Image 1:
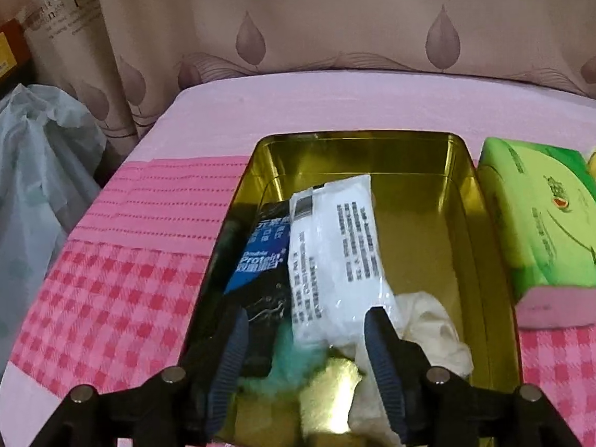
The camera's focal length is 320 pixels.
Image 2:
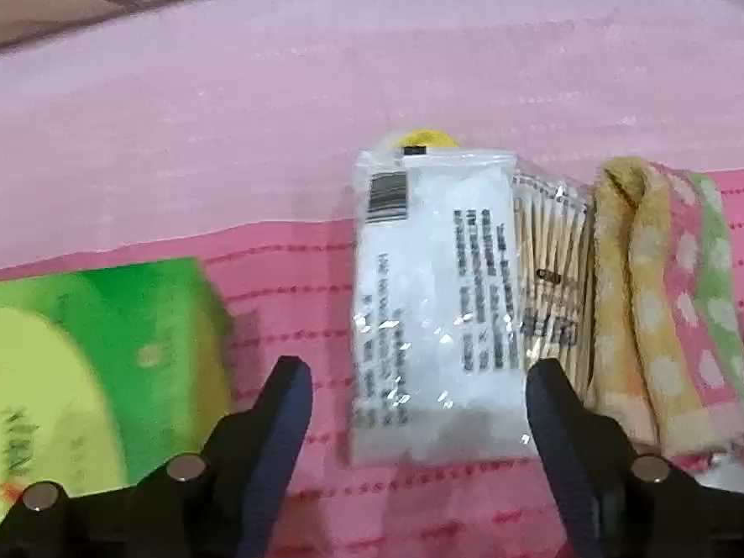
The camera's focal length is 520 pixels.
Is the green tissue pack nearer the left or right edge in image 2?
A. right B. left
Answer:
B.
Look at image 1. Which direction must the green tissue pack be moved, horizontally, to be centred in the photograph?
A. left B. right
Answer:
A.
